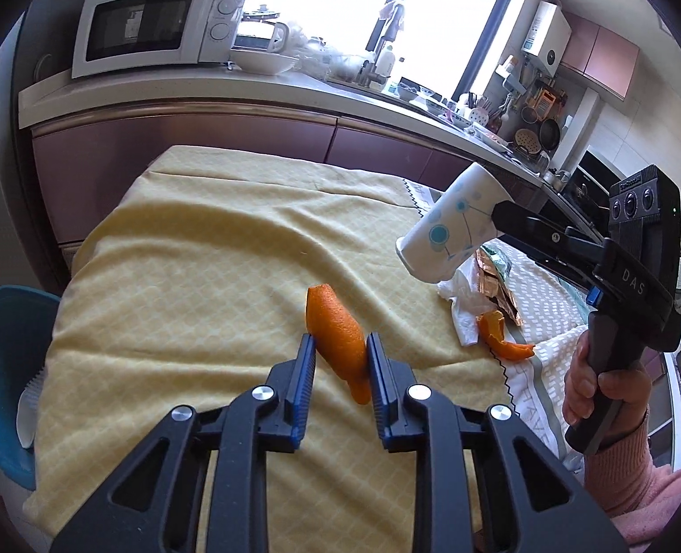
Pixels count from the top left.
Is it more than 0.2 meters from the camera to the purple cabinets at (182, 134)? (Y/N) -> Y
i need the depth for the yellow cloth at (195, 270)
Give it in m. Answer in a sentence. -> The yellow cloth at (195, 270) is at a depth of 0.186 meters.
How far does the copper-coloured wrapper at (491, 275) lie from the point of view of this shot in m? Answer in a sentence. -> From the lens, the copper-coloured wrapper at (491, 275) is about 0.259 meters away.
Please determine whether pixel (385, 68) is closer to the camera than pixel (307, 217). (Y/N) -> N
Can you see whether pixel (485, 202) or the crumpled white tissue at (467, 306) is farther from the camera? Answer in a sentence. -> Between the crumpled white tissue at (467, 306) and pixel (485, 202), the one that lies farther from the camera is the crumpled white tissue at (467, 306).
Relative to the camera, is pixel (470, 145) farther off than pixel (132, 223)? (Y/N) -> Y
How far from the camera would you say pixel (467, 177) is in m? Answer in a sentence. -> From the lens, pixel (467, 177) is about 0.149 meters away.
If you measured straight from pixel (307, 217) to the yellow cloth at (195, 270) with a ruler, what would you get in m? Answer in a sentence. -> Pixel (307, 217) and the yellow cloth at (195, 270) are 0.123 meters apart.
